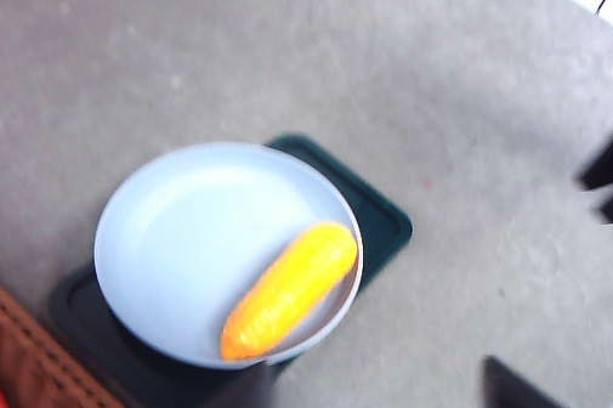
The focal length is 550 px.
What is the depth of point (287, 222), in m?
0.490
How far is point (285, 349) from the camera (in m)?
0.406
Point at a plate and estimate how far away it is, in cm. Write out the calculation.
Location: (188, 241)
Edge pixels: (96, 276), (361, 235)
Span in pixels = sqrt((361 - 96)**2 + (276 - 235)**2) = 268 px
Physical span ~ 20.2 cm
Distance from the camera = focal length * physical span / span in pixels = 550 * 20.2 / 268 = 41.5 cm
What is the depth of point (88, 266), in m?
0.425
